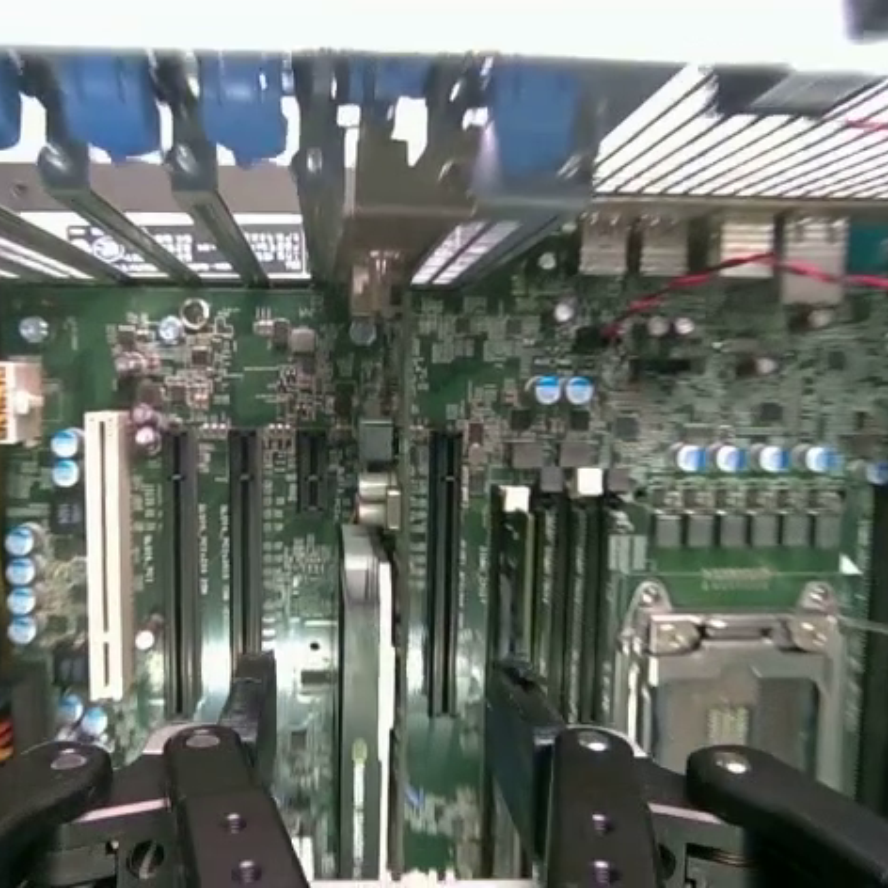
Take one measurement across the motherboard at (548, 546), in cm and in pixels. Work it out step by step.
Real span ≈ 27.5 cm
Opposite edges: (10, 564), (881, 536)
Span in pixels = sqrt((881 - 10)^2 + (564 - 536)^2) = 871 px
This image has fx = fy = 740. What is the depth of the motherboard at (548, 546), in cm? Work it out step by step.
Distance from the camera = focal length * real span / span in pixels = 740 * 27.5 / 871 = 23.4 cm
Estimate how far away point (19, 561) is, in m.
0.223
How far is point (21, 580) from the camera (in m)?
0.223
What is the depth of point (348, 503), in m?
0.232
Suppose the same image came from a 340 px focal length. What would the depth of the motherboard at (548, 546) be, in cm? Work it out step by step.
Distance from the camera = focal length * real span / span in pixels = 340 * 27.5 / 871 = 10.7 cm
